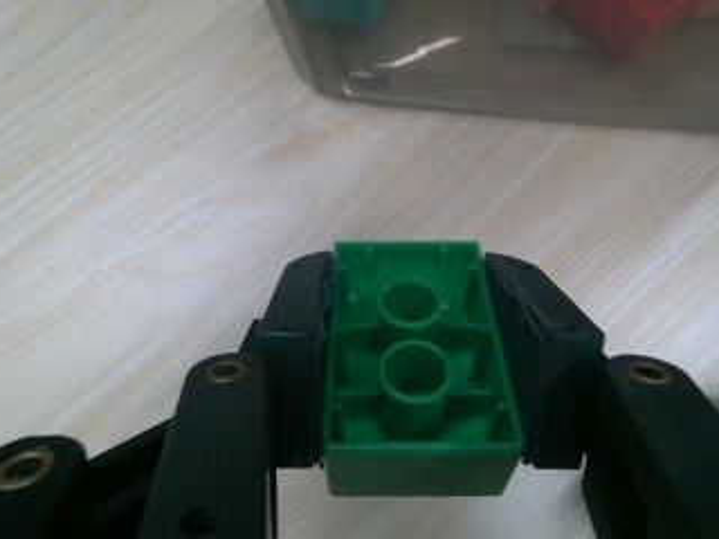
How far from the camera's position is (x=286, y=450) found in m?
0.079

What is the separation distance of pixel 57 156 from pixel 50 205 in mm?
20

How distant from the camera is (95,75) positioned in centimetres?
18.8

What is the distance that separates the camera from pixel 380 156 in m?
0.173

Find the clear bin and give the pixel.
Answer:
(567, 90)

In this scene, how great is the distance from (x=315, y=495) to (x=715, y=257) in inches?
5.87

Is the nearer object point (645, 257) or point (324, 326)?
point (324, 326)

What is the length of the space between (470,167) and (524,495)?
0.350 feet

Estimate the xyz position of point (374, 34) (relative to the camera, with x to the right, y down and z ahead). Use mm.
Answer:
(6, -88, 180)

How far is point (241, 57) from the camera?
186 mm

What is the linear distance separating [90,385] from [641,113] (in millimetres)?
209

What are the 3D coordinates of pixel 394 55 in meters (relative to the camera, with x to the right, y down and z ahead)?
(0.013, -0.079, 0.179)

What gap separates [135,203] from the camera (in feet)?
0.571

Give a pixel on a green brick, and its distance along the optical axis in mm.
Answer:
[416, 371], 88 mm

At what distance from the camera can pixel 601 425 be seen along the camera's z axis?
0.072 meters

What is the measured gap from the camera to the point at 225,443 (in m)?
0.058

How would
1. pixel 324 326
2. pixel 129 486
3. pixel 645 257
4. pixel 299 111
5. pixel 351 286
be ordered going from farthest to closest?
pixel 299 111 > pixel 645 257 > pixel 351 286 > pixel 324 326 > pixel 129 486

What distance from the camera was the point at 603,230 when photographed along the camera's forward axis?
16.1 centimetres
